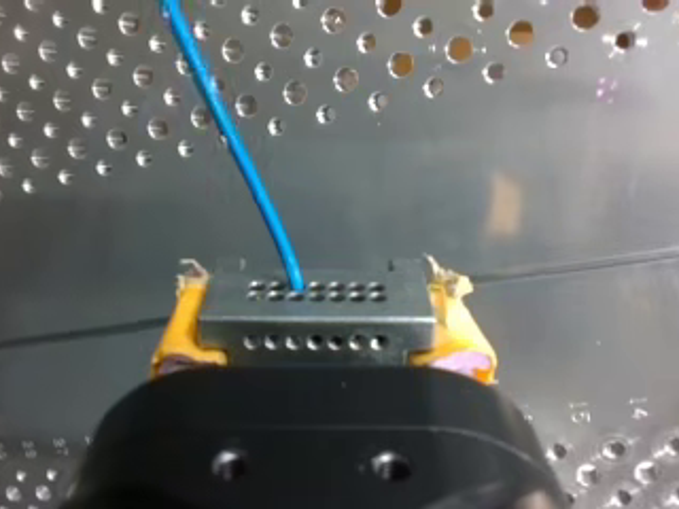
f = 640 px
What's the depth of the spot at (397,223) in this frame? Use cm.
Depth: 25.7 centimetres.
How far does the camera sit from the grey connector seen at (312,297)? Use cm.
Its depth is about 11.8 centimetres.
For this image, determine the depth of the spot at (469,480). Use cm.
Its depth is about 7.1 centimetres.
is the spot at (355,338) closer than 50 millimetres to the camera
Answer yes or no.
No
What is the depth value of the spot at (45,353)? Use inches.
Estimated at 12.6 inches.
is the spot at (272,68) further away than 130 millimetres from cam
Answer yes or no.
Yes
